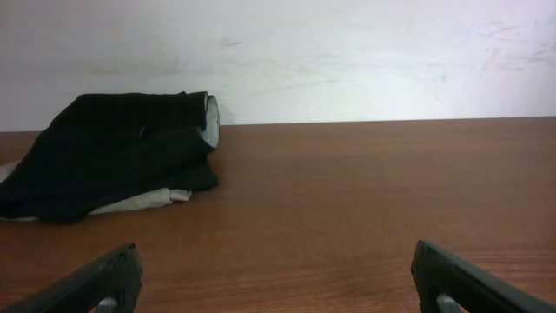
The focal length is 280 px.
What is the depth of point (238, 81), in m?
0.58
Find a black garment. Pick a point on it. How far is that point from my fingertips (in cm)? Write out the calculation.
Where the fingertips would meet: at (276, 257), depth ≈ 9.5 cm
Black garment: at (122, 152), depth ≈ 37.2 cm
Ahead = object depth − fingertip depth = 37.2 − 9.5 = 27.7 cm
Right of the fingertips ≈ -20.7 cm
Down from the fingertips ≈ -4.0 cm
Straight-line distance = √(ahead² + right² + down²) = √(27.7² + (-20.7)² + (-4.0)²) = 34.8 cm
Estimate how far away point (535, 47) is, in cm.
59.0
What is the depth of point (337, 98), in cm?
61.3
